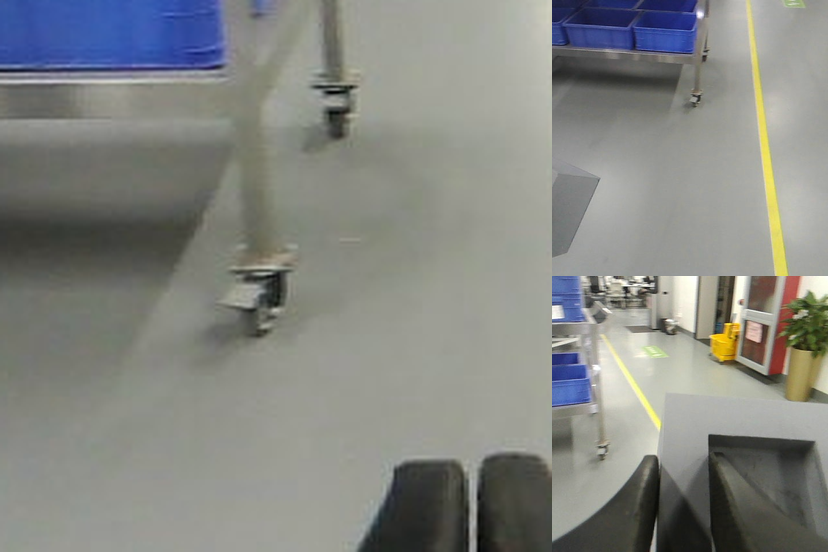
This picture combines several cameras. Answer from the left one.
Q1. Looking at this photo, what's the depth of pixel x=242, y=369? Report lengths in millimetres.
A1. That's 1899 mm.

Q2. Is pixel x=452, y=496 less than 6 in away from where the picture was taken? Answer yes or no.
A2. Yes.

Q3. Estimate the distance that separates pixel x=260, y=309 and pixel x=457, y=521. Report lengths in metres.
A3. My estimate is 1.852 m.

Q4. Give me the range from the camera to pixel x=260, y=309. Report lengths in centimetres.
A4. It's roughly 195.2 cm from the lens.

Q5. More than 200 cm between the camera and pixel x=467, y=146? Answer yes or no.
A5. Yes.

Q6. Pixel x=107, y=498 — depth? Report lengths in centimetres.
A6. About 167.9 cm.

